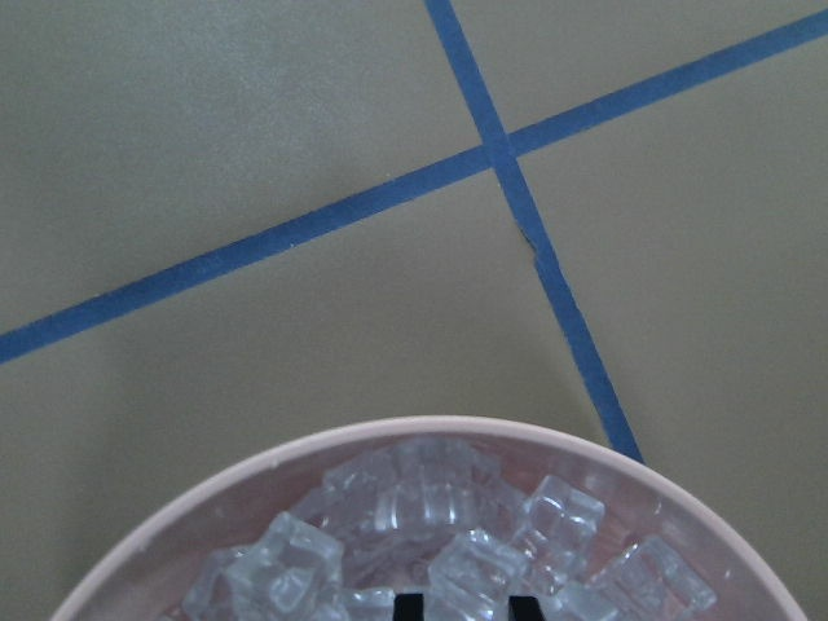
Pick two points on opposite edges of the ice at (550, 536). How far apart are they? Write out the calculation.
Real size ≈ 2.0 cm
Opposite edges: (520, 526), (587, 550)
Size in pixels = √((587 − 520)² + (550 − 526)²) = 71 px
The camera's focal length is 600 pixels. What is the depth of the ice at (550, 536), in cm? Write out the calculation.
Depth = focal length × real size ÷ size in pixels = 600 × 2.0 ÷ 71 = 16.9 cm
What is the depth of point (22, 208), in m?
0.223
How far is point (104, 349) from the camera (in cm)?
22.2
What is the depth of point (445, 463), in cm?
17.3
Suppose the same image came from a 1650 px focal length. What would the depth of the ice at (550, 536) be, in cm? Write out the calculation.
Depth = focal length × real size ÷ size in pixels = 1650 × 2.0 ÷ 71 = 46.5 cm
